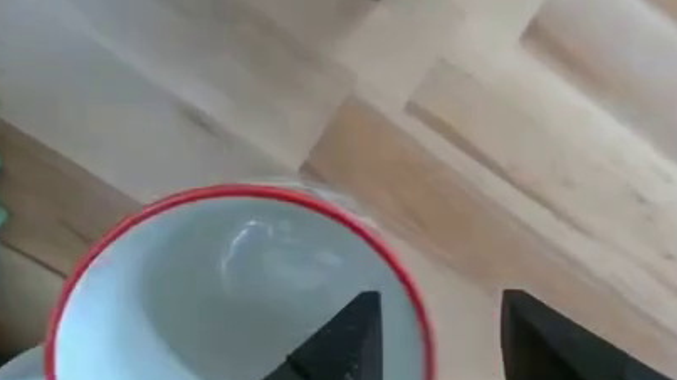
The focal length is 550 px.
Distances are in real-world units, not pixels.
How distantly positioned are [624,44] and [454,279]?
117 millimetres

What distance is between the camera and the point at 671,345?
8.82 inches

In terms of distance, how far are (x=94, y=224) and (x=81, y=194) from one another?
0.01m

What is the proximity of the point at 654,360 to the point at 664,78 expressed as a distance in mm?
123

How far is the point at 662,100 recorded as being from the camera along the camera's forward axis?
0.697ft

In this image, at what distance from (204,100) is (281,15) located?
0.04 meters

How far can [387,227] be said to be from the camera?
0.22 m

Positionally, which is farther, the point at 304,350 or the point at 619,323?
the point at 619,323

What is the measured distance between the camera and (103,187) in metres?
0.22

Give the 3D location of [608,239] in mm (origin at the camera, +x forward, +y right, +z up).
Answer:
(220, 115, -21)

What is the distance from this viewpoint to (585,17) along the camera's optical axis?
21.0 cm

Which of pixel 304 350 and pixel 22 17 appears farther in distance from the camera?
pixel 22 17

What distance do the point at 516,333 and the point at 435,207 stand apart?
0.13 m

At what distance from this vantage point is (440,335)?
8.93 inches

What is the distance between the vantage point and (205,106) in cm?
21.9

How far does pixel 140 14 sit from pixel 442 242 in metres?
0.15

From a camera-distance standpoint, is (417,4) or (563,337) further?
(417,4)

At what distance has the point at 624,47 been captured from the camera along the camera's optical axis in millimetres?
211

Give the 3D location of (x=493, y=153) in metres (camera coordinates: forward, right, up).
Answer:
(0.217, 0.063, 0.015)

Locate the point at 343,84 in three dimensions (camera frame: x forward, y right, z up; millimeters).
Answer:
(216, 3, 41)

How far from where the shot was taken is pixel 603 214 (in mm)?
218
